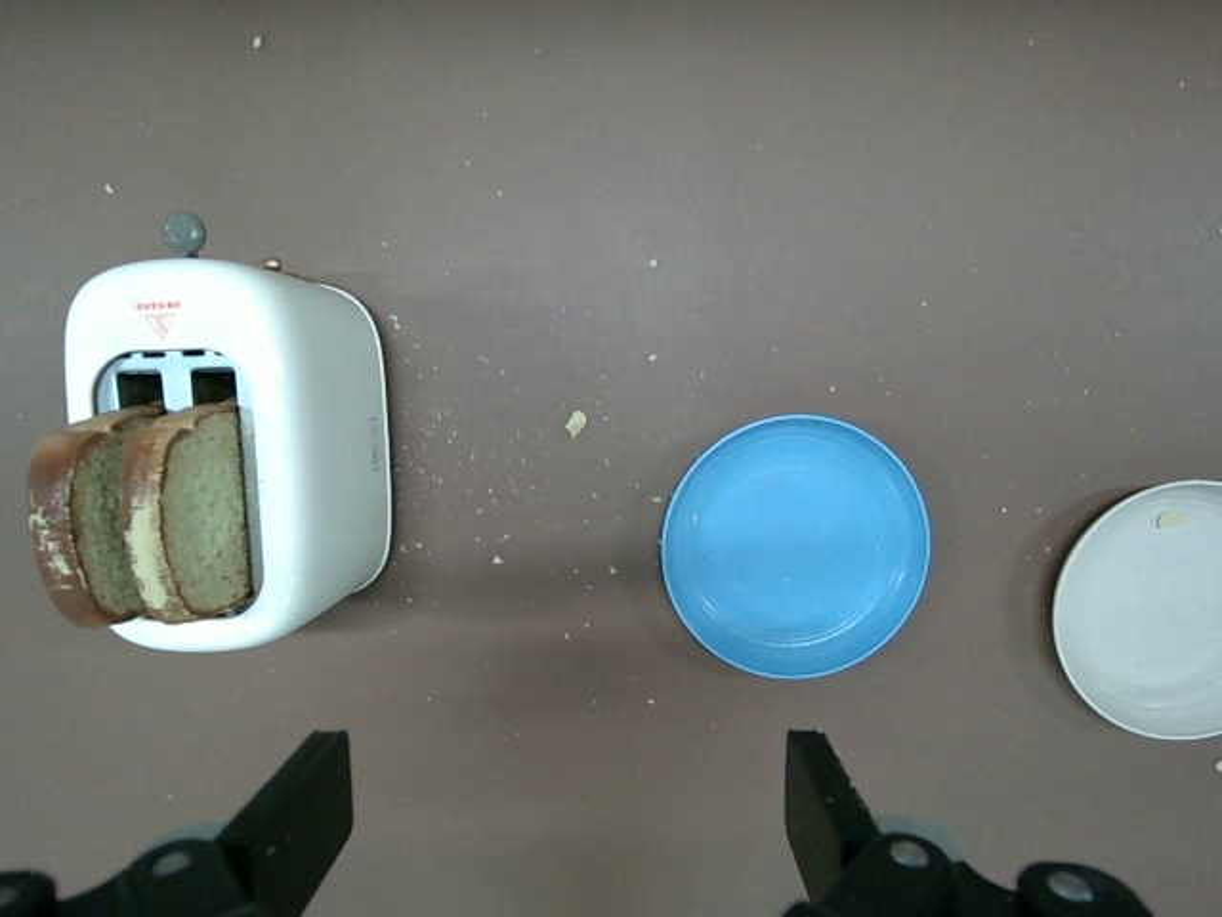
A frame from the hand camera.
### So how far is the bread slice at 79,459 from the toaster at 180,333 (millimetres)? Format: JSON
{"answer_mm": 89}

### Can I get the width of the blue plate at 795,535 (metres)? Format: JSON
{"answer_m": 0.197}

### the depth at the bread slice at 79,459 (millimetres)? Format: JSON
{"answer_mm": 344}

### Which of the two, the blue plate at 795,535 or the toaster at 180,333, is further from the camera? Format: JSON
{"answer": "blue plate"}

